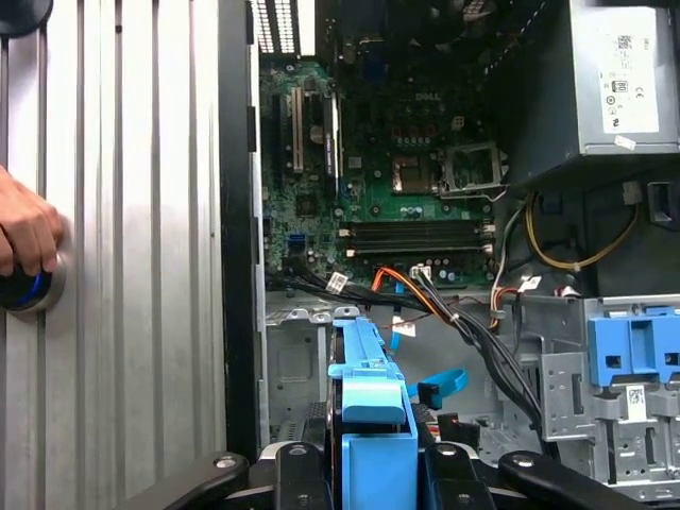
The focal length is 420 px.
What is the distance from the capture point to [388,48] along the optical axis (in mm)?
399

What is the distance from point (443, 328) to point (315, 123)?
0.839 ft

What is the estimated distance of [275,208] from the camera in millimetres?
434

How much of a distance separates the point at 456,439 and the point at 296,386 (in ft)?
0.688

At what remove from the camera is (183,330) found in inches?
17.40

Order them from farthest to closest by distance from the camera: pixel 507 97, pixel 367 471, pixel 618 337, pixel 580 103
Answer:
pixel 507 97
pixel 580 103
pixel 618 337
pixel 367 471

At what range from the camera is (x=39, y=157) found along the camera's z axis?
0.446 m

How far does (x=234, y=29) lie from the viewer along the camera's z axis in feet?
0.929

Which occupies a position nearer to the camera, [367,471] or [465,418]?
[367,471]

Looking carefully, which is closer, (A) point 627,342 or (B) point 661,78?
(A) point 627,342

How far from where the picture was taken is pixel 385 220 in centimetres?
43.9

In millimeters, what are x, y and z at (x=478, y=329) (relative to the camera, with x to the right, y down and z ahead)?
(125, 62, 373)

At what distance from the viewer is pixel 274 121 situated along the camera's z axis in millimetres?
438

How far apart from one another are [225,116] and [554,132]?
0.842 ft

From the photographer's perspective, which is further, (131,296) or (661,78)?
(131,296)

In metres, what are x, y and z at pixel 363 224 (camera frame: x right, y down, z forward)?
(0.027, -0.036, 0.431)

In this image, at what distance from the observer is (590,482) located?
0.325ft

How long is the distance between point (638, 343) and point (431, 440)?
0.249 m

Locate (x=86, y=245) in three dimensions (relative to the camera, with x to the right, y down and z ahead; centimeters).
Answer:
(-26.6, -1.5, 44.3)

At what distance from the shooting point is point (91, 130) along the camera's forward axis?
450 millimetres

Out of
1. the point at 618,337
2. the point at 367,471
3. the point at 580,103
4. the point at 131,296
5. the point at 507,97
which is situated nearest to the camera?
the point at 367,471

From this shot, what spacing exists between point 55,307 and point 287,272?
252 mm

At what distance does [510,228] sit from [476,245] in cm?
4.5
